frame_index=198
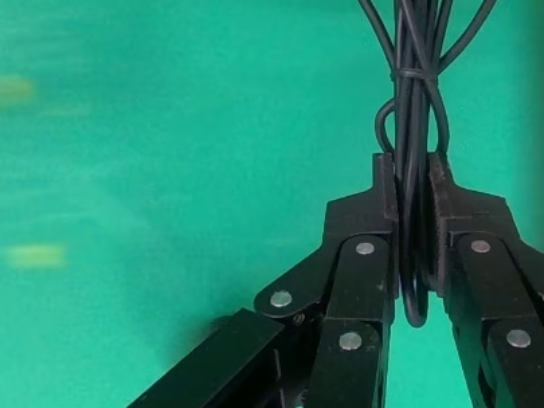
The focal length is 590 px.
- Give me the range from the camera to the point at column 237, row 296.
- 284 millimetres
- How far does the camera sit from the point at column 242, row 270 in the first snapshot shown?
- 282 millimetres
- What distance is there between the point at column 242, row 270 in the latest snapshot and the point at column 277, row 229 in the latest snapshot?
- 25 millimetres
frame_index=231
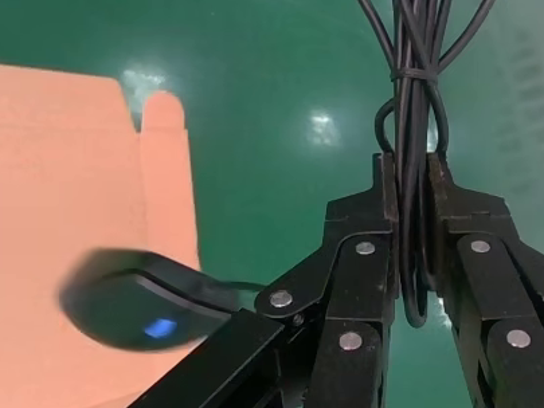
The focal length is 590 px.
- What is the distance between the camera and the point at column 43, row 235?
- 486 millimetres
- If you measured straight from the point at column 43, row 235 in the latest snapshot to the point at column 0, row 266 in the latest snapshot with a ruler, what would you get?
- 37 millimetres
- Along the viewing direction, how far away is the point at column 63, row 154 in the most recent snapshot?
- 506 millimetres
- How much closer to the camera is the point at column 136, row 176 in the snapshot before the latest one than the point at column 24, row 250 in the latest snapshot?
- 214 millimetres
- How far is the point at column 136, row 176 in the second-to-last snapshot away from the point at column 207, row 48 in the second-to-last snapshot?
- 62 millimetres
